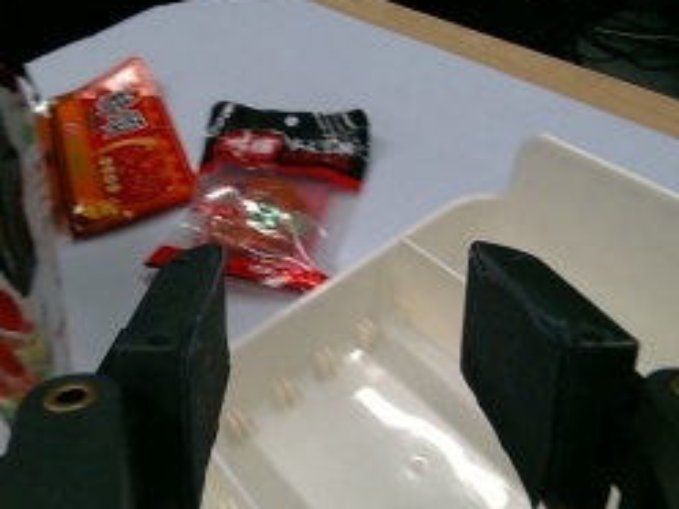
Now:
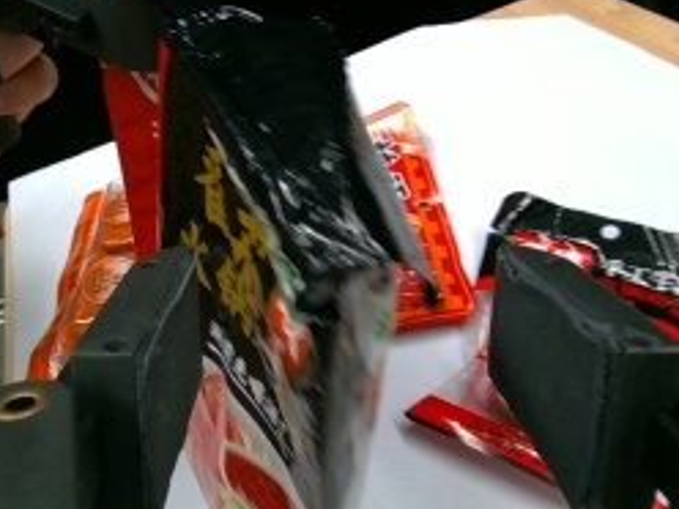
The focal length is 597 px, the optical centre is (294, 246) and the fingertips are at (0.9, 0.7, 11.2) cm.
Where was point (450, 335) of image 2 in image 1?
[180, 210]
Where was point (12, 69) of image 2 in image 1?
out of view
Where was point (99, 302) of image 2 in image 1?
out of view
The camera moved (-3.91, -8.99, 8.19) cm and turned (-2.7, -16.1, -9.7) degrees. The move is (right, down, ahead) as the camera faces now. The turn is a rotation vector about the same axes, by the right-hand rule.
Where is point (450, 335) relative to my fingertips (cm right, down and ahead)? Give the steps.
Match in image 1: (180, 210)
Lens distortion: small
With the camera's turn undone = (180, 210) rotated by (2.7, 16.1, 9.7) degrees = (358, 178)
Disparity in y = 178 - 335 = -157 px
Pixels from centre = 178 - 246 = -68 px
Depth = (focal length · move down - pixels from centre · move ahead) / disparity = (597 · (-8.99) - (-68) · 8.19) / (-157) = (-5367.03 - (-556.92)) / (-157) = -4810.11 / (-157) = 30.6 cm
Right of the camera = (x - centre x) · depth / focal length = (450 - 294) · 30.6 / 597 = 8.0 cm
Down from the camera = (y - centre y) · depth / focal length = (335 - 246) · 30.6 / 597 = 4.6 cm
Offset = (right, down, depth) - fingertips = (8.0, 4.6, 30.6) - (0.9, 0.7, 11.2) = (7.1, 3.9, 19.4) cm
Would closing now pinch that exact spot? no
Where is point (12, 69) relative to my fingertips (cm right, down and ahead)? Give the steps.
Match in image 1: out of view, so can't triangulate
Depth by eye ≈ 22.8 cm
Right of the camera = (x - centre x) · depth / focal length = (12 - 294) · 22.8 / 597 = -10.8 cm
Down from the camera = (y - centre y) · depth / focal length = (69 - 246) · 22.8 / 597 = -6.8 cm
Offset = (right, down, depth) - fingertips = (-10.8, -6.8, 22.8) - (0.9, 0.7, 11.2) = (-11.7, -7.5, 11.6) cm
Would closing now pinch that exact spot? no
